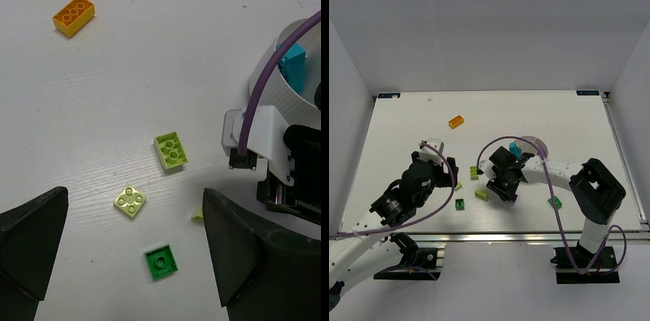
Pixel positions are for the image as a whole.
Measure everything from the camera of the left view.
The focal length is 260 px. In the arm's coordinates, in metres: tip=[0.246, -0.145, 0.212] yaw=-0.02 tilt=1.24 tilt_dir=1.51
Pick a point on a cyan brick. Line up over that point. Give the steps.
Cyan brick: pixel (292, 60)
Spot straight below the gripper: (122, 229)
Offset right in the image ≈ 0.187 m
Offset up in the image ≈ 0.179 m
Image right, in the arm's axes = (cos(yaw), sin(yaw)) = (cos(-0.02), sin(-0.02)) = (1.000, -0.020)
Image up, in the arm's axes = (-sin(yaw), cos(yaw)) = (0.020, 1.000)
Move = offset right * image right + offset up * image up = 0.187 * (1.000, -0.020) + 0.179 * (0.020, 1.000) = (0.191, 0.175) m
Goal = tip + move = (0.246, -0.145) + (0.191, 0.175) = (0.437, 0.030) m
Length of the move = sqrt(0.191^2 + 0.175^2) = 0.259 m
Already lined up (within 0.02 m)? 0.259 >= 0.02, so no
